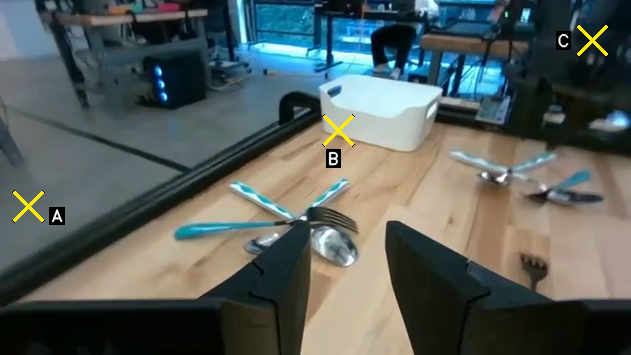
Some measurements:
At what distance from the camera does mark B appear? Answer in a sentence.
Relative to the camera, mark B sits at a depth of 23 inches.
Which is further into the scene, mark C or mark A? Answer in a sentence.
Seen from the camera, of mark C and mark A the further one is mark A.
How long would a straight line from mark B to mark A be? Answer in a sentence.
The estimated distance from mark A to mark B is 82 inches.
